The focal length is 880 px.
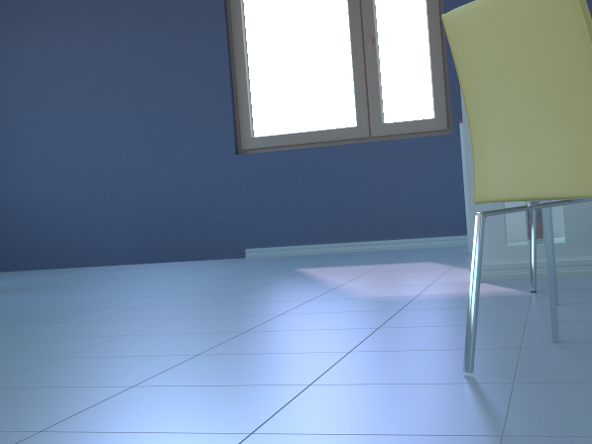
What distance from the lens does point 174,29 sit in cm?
612

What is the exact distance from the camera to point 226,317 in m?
2.88

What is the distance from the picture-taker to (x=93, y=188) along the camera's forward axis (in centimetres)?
635

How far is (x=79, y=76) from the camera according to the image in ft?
20.8

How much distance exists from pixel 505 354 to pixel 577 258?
5.12 feet

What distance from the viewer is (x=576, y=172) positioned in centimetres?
147

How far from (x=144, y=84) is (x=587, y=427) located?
5.28 meters

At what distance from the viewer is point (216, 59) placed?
6.04m

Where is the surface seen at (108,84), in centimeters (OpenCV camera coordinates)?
(-135, -99, 628)

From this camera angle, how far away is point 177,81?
20.1 feet

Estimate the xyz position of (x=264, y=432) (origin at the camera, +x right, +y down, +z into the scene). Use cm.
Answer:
(-5, 34, 140)

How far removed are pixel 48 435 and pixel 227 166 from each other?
4638mm

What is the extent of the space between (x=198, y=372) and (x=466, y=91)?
84 cm

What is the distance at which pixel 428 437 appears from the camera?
1.30 meters

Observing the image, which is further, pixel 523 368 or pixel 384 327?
pixel 384 327

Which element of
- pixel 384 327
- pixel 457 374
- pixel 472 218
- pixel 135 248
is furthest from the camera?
pixel 135 248

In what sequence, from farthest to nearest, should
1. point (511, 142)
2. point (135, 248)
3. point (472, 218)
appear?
point (135, 248) → point (472, 218) → point (511, 142)

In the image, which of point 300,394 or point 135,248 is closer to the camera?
point 300,394

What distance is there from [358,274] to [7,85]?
11.9 feet

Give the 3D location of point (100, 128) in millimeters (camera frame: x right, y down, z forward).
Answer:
(-1411, -677, 6313)

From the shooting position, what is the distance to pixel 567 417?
1.36 m

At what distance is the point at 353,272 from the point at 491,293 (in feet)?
4.35

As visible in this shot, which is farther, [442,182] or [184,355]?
[442,182]
